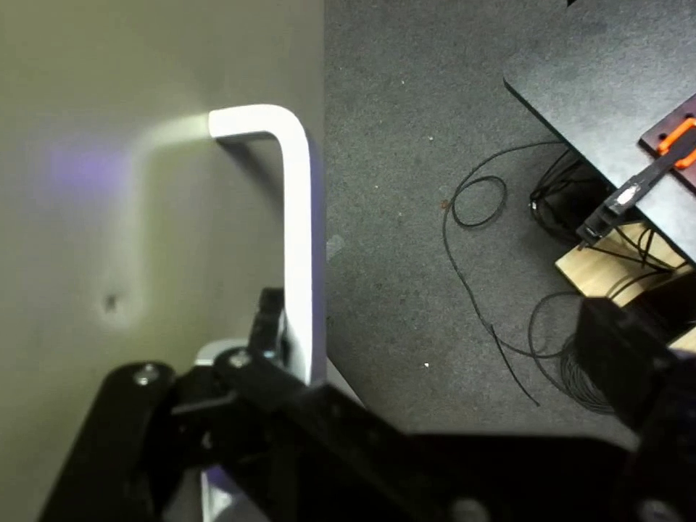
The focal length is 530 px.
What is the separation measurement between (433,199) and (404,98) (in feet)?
0.871

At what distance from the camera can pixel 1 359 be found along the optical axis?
0.382ft

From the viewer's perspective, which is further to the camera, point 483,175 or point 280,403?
point 483,175

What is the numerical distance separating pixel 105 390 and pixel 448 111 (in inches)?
49.47

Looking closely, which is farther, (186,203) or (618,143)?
(618,143)

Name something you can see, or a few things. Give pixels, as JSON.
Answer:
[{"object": "handle", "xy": [299, 218]}]

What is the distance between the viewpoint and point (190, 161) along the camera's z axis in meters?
0.170

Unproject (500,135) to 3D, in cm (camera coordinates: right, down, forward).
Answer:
(34.4, -28.5, 122.5)

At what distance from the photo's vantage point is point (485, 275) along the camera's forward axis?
119.0 centimetres

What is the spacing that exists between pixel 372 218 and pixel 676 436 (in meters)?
1.202

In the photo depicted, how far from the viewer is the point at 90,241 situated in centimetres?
13.8

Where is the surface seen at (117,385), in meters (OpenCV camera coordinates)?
(-0.045, 0.024, 0.102)

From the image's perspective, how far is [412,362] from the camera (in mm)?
1208

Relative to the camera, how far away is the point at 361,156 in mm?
1312

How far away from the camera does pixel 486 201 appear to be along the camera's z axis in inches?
47.71

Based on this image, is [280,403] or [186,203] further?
[186,203]

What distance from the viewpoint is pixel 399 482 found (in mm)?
73

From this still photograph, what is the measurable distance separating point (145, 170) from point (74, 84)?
29 mm
